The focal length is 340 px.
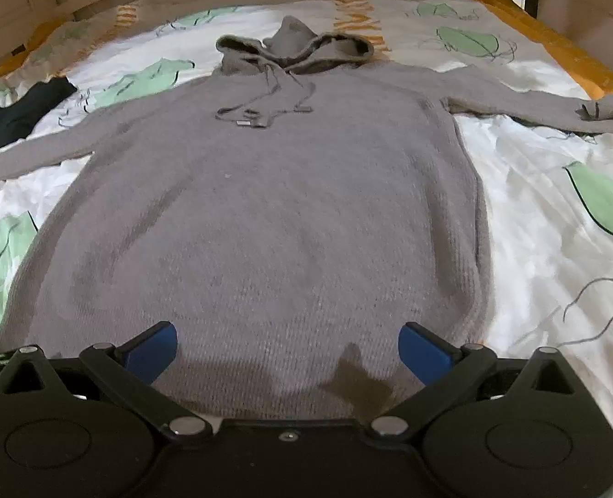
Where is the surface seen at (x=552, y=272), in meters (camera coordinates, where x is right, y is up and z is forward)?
(0.169, -0.016, 0.191)

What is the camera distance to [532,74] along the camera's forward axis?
422mm

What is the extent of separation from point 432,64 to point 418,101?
0.152 m

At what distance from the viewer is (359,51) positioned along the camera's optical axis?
18.48 inches

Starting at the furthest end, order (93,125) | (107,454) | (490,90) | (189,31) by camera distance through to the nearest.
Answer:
(189,31), (93,125), (490,90), (107,454)

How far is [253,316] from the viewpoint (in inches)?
8.54

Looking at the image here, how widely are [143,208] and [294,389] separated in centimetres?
21.8

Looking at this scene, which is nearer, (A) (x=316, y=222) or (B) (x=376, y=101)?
(A) (x=316, y=222)

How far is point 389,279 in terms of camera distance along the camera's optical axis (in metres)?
0.222

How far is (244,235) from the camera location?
0.851 feet

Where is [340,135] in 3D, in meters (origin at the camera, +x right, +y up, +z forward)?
(0.036, 0.116, 0.336)

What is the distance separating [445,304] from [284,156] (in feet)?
0.666

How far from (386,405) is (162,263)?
0.626 feet

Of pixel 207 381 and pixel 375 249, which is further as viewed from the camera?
pixel 375 249

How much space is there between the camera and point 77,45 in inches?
34.04

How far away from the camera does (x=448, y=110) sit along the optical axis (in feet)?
1.136

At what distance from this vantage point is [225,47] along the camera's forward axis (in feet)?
1.563

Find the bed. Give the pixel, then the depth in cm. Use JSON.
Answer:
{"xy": [539, 230], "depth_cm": 21.8}
